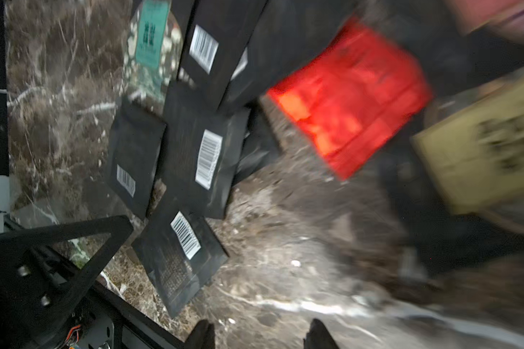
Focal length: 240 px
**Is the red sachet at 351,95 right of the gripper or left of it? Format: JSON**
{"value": "right"}

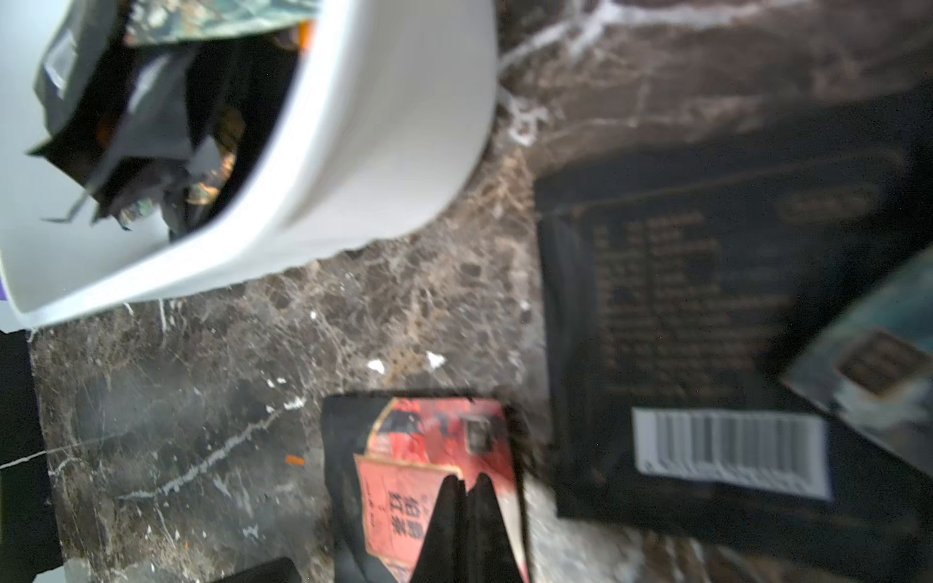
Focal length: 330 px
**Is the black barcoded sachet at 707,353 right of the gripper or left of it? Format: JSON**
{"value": "right"}

